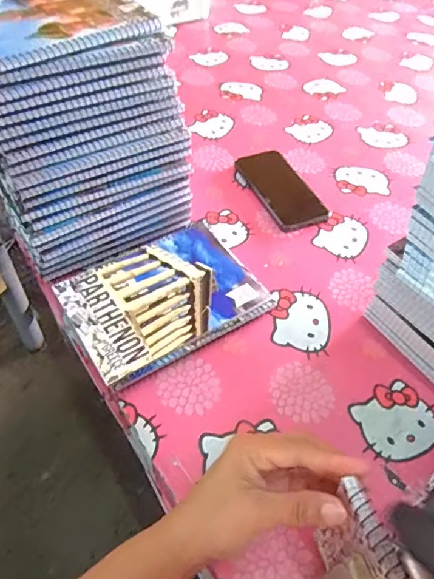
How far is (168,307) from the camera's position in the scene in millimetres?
508

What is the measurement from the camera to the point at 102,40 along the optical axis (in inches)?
17.78

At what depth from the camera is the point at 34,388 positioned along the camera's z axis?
54.91 inches

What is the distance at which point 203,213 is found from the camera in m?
0.639

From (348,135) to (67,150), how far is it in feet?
1.620

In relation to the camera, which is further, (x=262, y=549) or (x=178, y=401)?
(x=178, y=401)

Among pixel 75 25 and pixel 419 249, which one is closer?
pixel 419 249

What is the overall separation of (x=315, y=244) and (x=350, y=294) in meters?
0.091

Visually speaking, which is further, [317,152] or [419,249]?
[317,152]

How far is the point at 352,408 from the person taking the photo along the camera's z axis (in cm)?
45.3

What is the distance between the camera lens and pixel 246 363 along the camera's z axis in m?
0.486

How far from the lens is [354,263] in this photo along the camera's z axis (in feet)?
1.912

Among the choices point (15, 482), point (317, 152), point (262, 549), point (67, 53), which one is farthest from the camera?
point (15, 482)

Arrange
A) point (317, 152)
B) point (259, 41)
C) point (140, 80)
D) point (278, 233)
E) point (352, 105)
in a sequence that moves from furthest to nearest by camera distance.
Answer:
point (259, 41), point (352, 105), point (317, 152), point (278, 233), point (140, 80)

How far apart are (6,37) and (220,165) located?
0.339m

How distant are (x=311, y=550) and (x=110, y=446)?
36.21 inches

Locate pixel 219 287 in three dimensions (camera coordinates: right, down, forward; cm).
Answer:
(0.3, -0.2, 52.7)

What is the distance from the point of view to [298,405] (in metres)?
0.456

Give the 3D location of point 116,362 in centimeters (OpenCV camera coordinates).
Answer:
(-10.1, 7.3, 46.3)

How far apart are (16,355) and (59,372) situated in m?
0.172

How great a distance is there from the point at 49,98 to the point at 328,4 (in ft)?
3.367

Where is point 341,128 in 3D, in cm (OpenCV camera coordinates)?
(21.6, -27.9, 79.3)

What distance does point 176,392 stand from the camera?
465 millimetres
